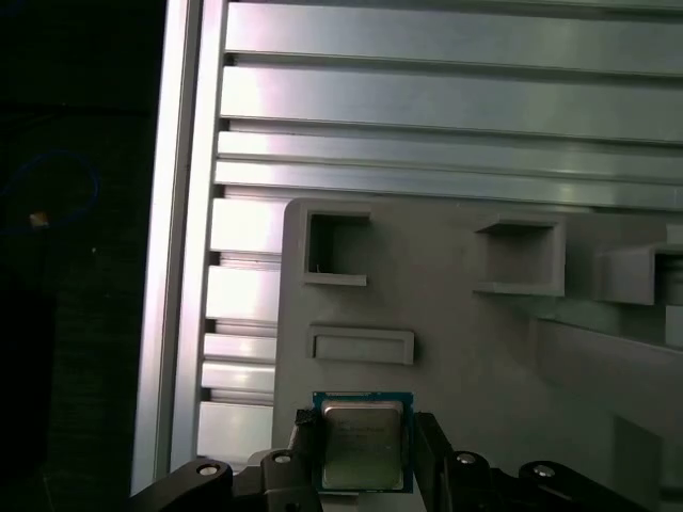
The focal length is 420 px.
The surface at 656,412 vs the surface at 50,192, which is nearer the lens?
the surface at 656,412
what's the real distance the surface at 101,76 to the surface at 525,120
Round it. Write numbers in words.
one hundred twenty-two centimetres
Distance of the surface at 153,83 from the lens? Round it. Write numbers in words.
one hundred twelve centimetres
